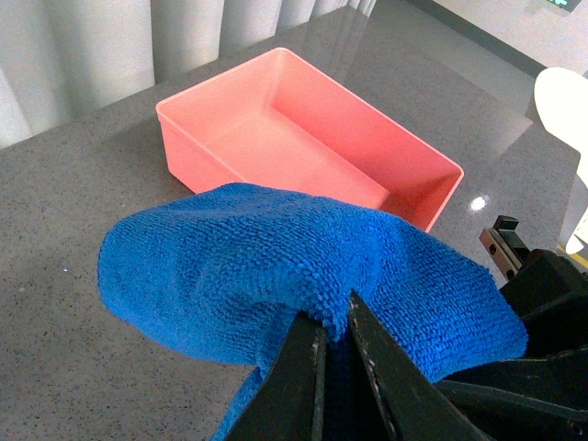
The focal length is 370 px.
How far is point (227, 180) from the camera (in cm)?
40.3
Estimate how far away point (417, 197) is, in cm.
55.1
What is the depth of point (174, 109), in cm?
43.1
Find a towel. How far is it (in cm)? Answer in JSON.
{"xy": [276, 249], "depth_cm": 9.6}
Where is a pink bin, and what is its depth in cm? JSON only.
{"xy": [220, 146], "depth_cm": 54.1}
